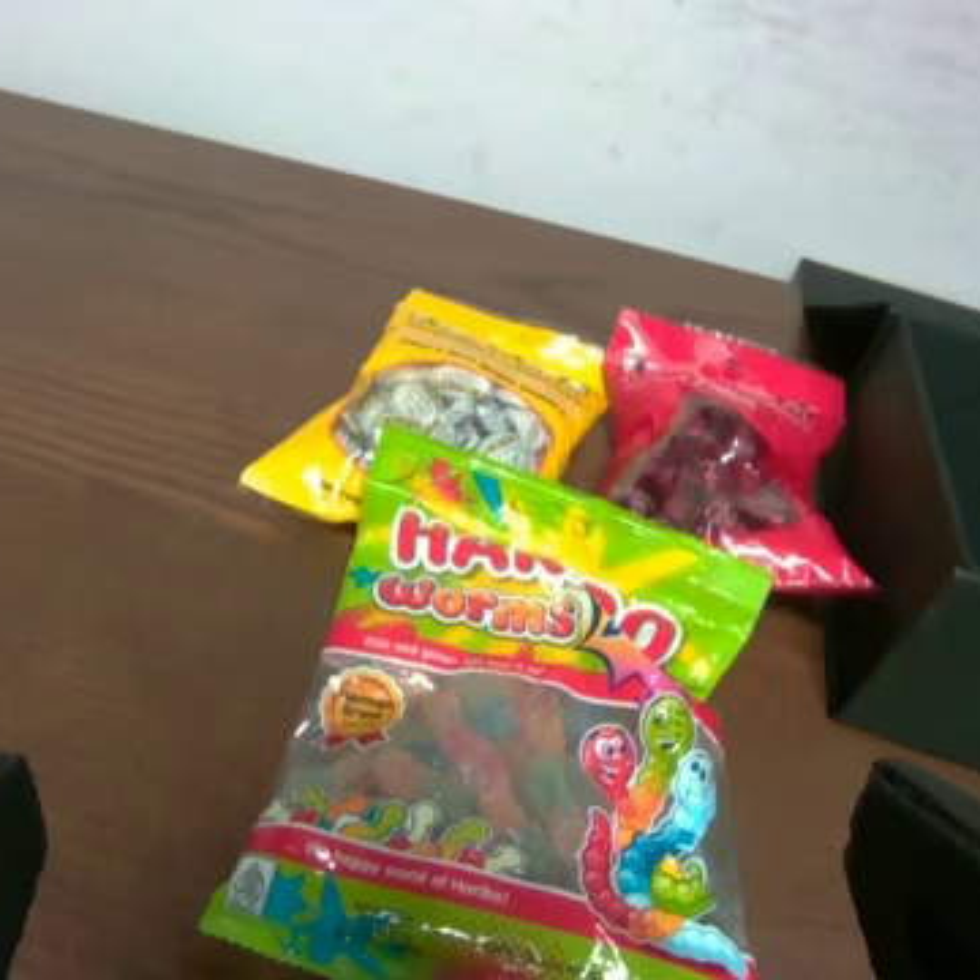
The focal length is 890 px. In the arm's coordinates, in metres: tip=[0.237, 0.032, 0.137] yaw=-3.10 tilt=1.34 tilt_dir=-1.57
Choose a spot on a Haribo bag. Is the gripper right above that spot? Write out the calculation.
Haribo bag: at (496, 834)
Going straight down, the gripper lands: below the picture
Gap right in the picture ≈ 0.040 m
Gap up in the picture ≈ 0.070 m
Picture right, in the arm's axes = (cos(yaw), sin(yaw)) = (cos(-3.10), sin(-3.10)) = (-0.999, -0.042)
Picture up, in the arm's axes = (-sin(yaw), cos(yaw)) = (0.042, -0.999)
Move = gap right * picture right + gap up * picture up = 0.040 * (-0.999, -0.042) + 0.070 * (0.042, -0.999) = (-0.037, -0.072) m
New position = tip + move = (0.237, 0.032) + (-0.037, -0.072) = (0.200, -0.040) m
Length of the move = sqrt((-0.037)^2 + (-0.072)^2) = 0.081 m
Lined up (within 0.02 m)? 0.081 >= 0.02, so no
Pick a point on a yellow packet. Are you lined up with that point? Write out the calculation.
Yellow packet: at (483, 379)
Going straight down, the gripper lands: below the picture
Gap right in the picture ≈ 0.038 m
Gap up in the picture ≈ 0.266 m
Picture right, in the arm's axes = (cos(yaw), sin(yaw)) = (cos(-3.10), sin(-3.10)) = (-0.999, -0.042)
Picture up, in the arm's axes = (-sin(yaw), cos(yaw)) = (0.042, -0.999)
Move = gap right * picture right + gap up * picture up = 0.038 * (-0.999, -0.042) + 0.266 * (0.042, -0.999) = (-0.027, -0.267) m
New position = tip + move = (0.237, 0.032) + (-0.027, -0.267) = (0.210, -0.235) m
Length of the move = sqrt((-0.027)^2 + (-0.267)^2) = 0.268 m
Lined up (within 0.02 m)? 0.268 >= 0.02, so no
